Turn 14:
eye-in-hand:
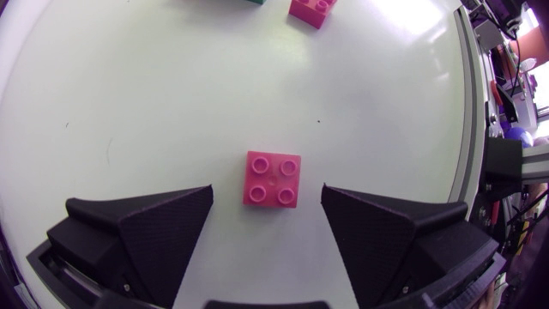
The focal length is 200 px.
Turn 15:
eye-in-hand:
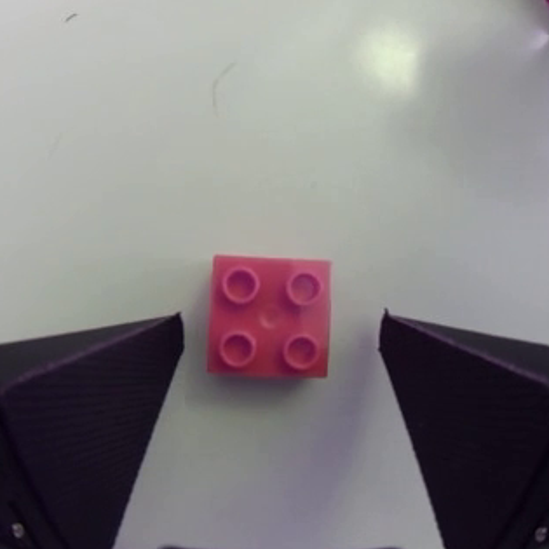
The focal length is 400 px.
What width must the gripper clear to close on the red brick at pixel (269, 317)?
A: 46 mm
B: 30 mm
B: 30 mm
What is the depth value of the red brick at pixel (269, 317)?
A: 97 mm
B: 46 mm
A: 97 mm
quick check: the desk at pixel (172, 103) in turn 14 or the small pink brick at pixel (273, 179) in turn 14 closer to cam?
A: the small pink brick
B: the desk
A: the small pink brick
